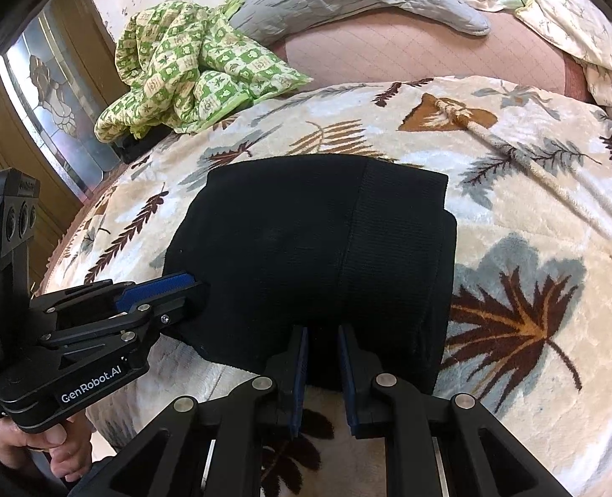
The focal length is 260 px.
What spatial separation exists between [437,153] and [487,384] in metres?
0.213

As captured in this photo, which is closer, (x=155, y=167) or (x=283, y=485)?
(x=283, y=485)

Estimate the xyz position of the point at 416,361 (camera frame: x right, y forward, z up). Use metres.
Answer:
(0.052, 0.107, -0.054)

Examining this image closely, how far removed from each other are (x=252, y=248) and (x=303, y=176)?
56mm

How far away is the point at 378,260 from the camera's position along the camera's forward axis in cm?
12.0

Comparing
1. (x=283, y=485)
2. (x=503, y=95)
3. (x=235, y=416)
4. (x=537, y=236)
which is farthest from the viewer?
(x=503, y=95)

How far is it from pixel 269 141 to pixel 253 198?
7.87 inches

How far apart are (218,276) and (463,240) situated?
162 millimetres

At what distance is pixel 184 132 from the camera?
1.803 feet

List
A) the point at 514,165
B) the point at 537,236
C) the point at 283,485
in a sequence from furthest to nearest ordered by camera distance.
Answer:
the point at 514,165, the point at 537,236, the point at 283,485

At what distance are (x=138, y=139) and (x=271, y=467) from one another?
86.0cm

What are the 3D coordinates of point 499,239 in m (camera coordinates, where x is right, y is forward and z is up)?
(0.134, 0.144, 0.009)

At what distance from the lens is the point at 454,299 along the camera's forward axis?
131 mm

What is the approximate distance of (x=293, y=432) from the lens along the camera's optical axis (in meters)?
0.064

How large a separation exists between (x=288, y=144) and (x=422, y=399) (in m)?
0.316

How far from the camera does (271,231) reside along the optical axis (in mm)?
149

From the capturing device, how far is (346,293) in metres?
0.120

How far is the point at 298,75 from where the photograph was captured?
1.482ft

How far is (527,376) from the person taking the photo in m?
0.086

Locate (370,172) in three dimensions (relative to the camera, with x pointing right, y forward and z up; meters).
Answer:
(0.038, 0.148, 0.046)

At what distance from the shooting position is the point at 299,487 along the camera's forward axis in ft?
0.306

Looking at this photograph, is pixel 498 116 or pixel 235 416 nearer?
pixel 235 416

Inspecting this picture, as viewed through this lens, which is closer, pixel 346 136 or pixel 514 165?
pixel 514 165
